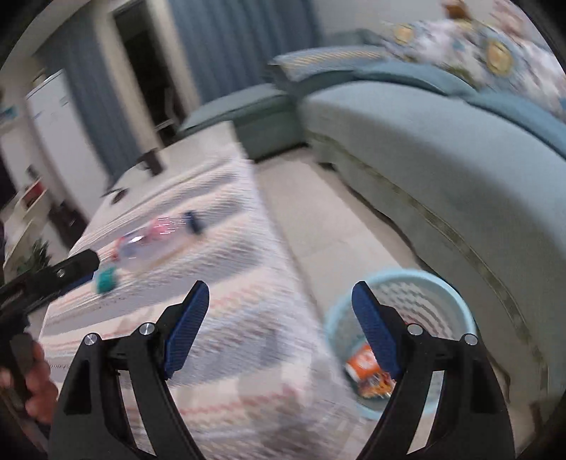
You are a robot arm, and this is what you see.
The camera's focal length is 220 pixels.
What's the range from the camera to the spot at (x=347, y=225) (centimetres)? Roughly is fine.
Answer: The camera is 82 centimetres from the spot at (x=347, y=225).
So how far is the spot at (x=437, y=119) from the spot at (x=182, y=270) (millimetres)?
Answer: 679 millimetres or so.
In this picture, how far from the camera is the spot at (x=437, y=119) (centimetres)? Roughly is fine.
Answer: The spot at (x=437, y=119) sits about 42 centimetres away.
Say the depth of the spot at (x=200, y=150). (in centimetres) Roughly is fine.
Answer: Maybe 75 centimetres.
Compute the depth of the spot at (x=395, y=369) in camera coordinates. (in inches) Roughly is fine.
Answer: The spot at (x=395, y=369) sits about 2 inches away.
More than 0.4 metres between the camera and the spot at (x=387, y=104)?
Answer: yep
